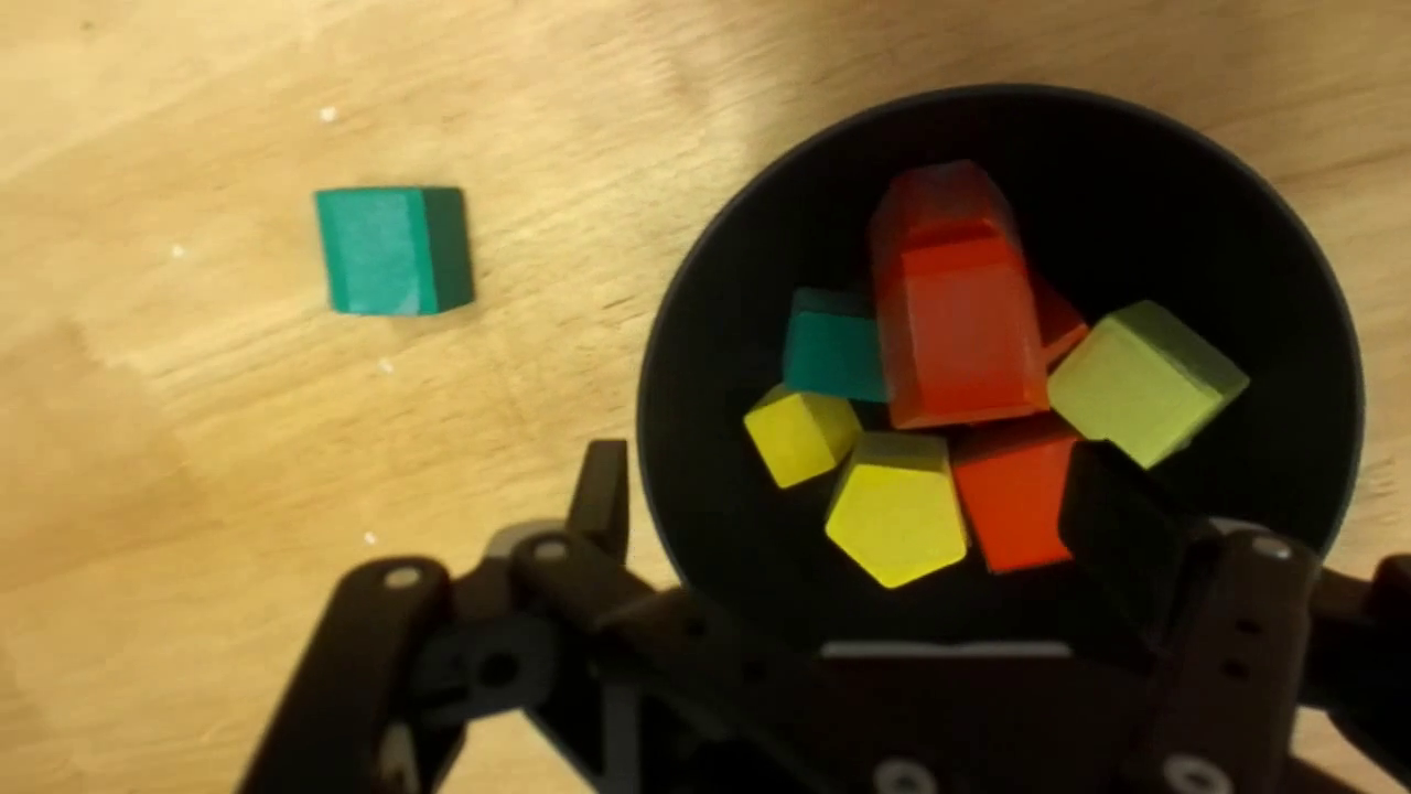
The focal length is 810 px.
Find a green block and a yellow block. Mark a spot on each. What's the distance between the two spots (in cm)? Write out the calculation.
Green block: pixel (389, 227), depth ≈ 25.2 cm
Yellow block: pixel (894, 514), depth ≈ 22.8 cm
Gap across the image ≈ 17.4 cm
Depth gap = 25.2 - 22.8 = 2.4 cm
Total distance = √(gap across the image² + depth gap²) = √(17.4² + 2.4²) = 17.6 cm
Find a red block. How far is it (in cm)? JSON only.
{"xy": [1011, 459], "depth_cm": 22.7}
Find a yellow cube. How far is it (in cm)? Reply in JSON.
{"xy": [1143, 382], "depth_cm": 20.7}
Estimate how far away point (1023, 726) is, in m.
0.08
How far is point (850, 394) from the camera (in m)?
0.23
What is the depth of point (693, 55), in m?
0.25
